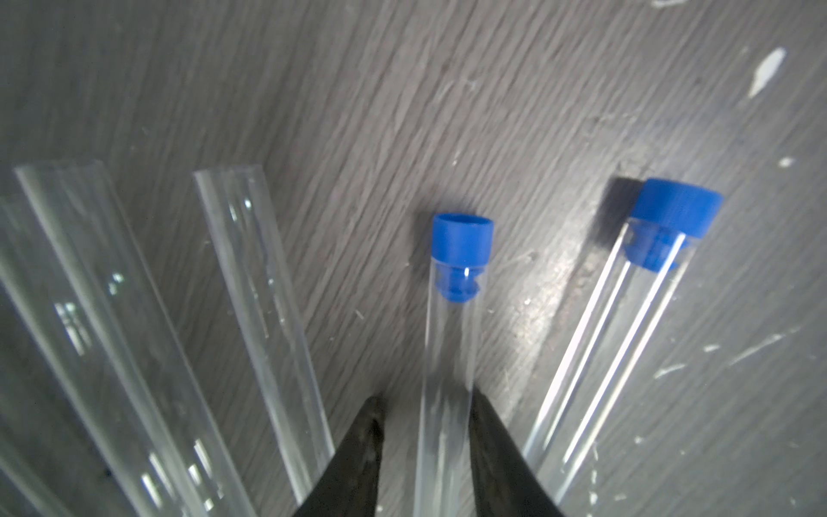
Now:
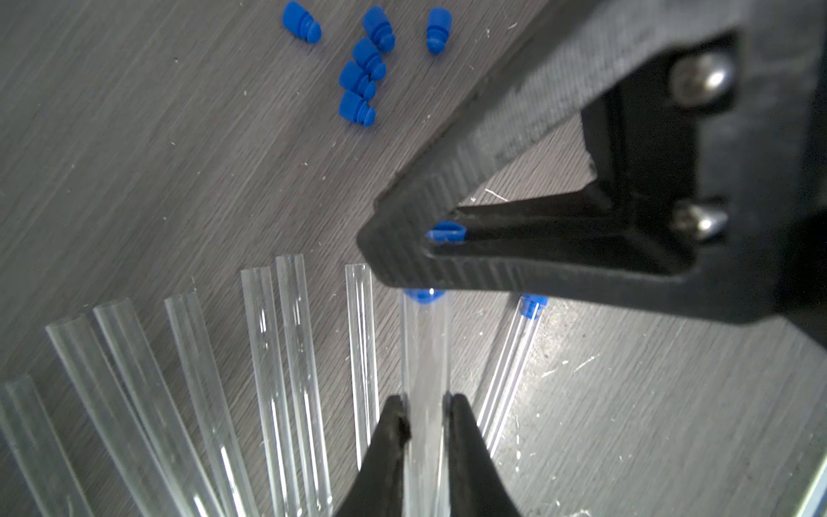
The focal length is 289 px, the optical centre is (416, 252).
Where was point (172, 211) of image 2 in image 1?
out of view
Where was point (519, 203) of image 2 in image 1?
moved
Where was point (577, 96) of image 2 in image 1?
out of view
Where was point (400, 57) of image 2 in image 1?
out of view
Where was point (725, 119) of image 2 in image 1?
out of view
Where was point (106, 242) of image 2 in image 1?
out of view
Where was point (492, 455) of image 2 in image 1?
[551, 498]
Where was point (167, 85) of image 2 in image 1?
out of view
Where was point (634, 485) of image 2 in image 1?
out of view
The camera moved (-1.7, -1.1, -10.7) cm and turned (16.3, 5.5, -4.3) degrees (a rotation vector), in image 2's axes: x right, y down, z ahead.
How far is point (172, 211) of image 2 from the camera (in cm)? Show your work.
In image 1: out of view, so can't triangulate
Depth by eye ≈ 18.0 cm
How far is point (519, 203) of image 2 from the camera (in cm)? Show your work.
In image 1: it moved, so can't triangulate
Depth by eye ≈ 8.2 cm
